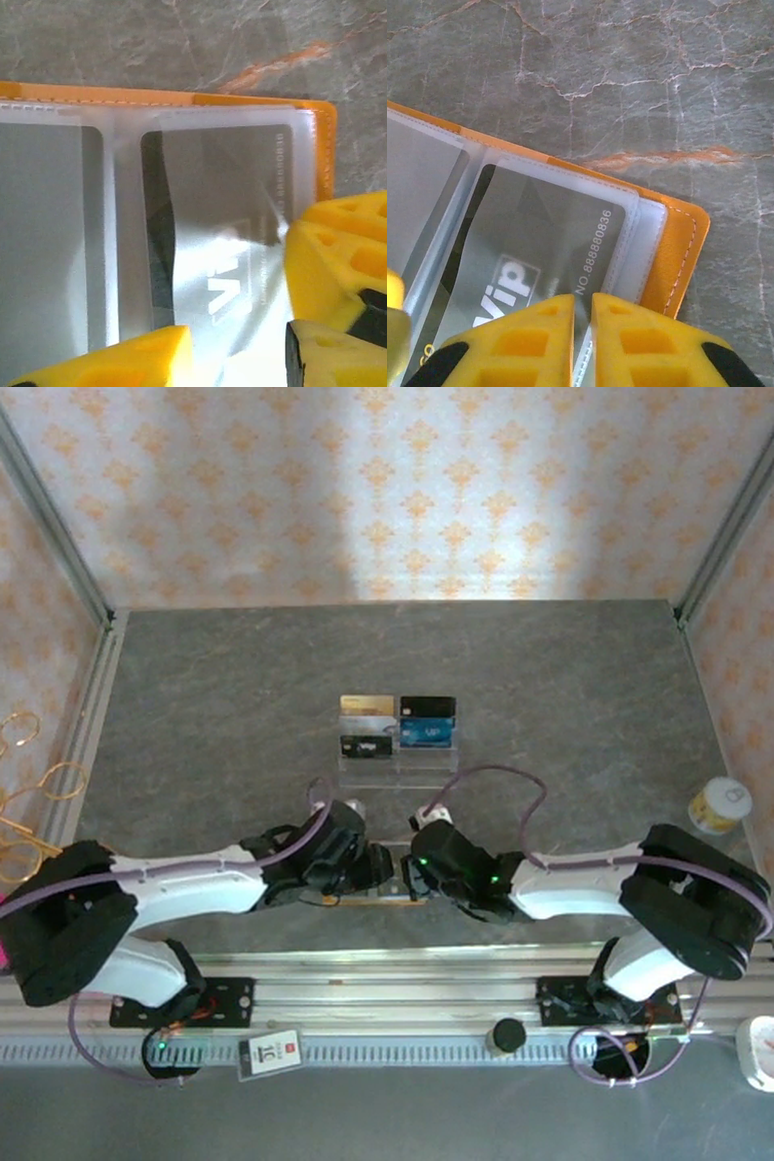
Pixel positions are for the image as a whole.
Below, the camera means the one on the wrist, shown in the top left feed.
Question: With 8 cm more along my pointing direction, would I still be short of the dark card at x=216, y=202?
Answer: Nope.

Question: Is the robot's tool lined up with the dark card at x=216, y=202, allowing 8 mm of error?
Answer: Nope.

